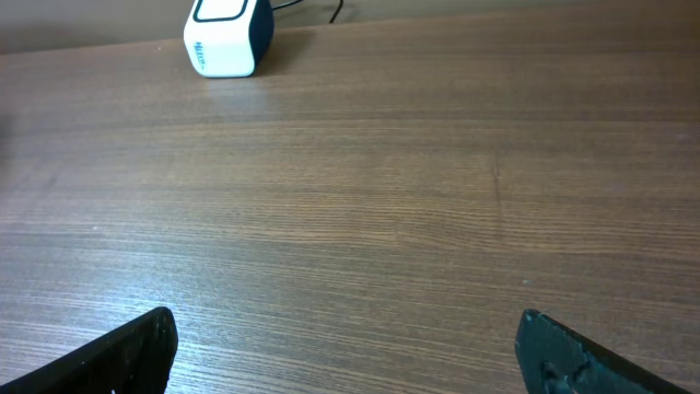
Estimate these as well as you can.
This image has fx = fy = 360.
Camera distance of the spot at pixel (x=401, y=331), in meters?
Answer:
0.222
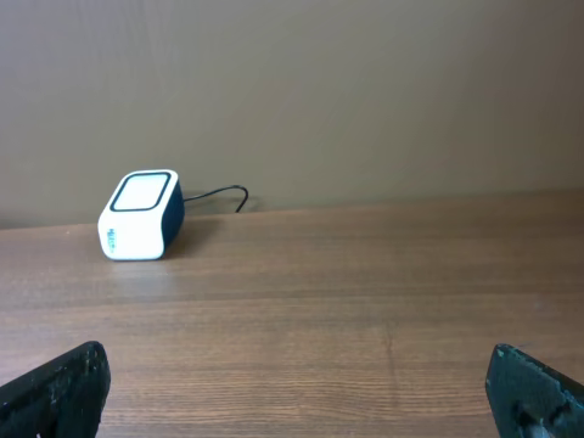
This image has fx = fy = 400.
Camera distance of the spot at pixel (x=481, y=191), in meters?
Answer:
0.624
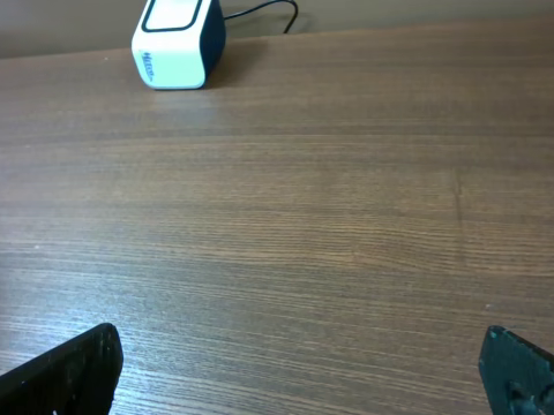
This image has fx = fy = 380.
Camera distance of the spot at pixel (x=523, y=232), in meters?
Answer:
0.253
